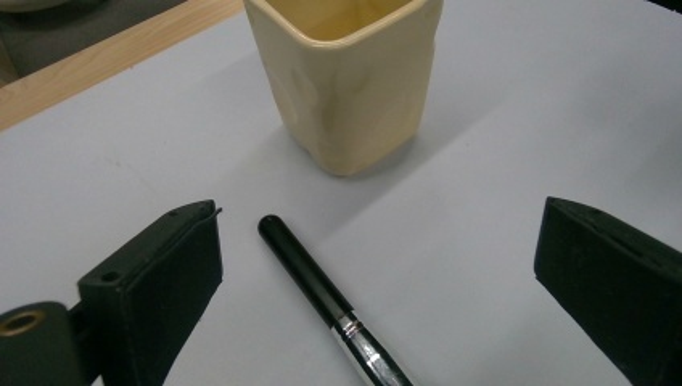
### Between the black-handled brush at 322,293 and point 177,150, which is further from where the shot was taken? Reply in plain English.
Comparing how far point 177,150 and the black-handled brush at 322,293 are from the camera, the farther is point 177,150.

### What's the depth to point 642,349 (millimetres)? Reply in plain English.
From the lens, point 642,349 is about 66 mm away.

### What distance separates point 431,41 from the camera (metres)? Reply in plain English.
Point 431,41 sits 0.173 m from the camera.

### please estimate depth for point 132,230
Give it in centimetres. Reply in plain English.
Point 132,230 sits 22.8 cm from the camera.

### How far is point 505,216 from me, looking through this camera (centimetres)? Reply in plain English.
From the lens, point 505,216 is about 21.6 cm away.

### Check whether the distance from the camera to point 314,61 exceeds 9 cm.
yes

